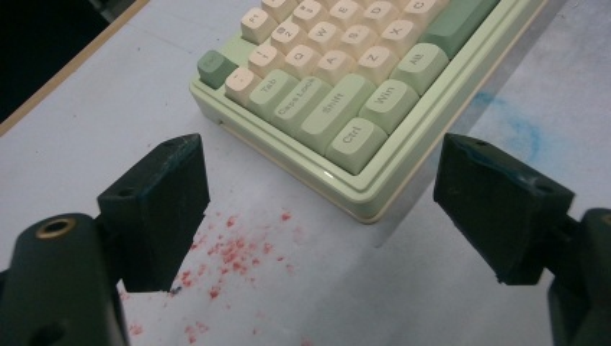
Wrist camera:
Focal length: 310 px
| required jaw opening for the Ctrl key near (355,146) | 2.2cm. |
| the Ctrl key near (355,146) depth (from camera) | 12.7cm. |
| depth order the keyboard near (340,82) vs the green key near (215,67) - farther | The green key. |
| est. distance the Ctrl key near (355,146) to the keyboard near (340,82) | 3.7cm. |
